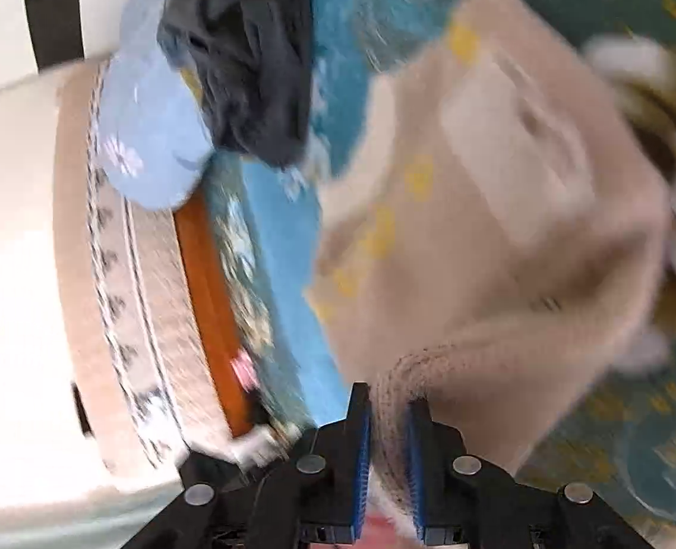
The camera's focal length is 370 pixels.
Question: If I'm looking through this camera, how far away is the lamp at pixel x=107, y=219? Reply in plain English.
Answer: I don't see any lamp in this image.

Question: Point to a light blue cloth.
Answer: x=150, y=129

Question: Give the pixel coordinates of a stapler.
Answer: This photo doesn't show any stapler.

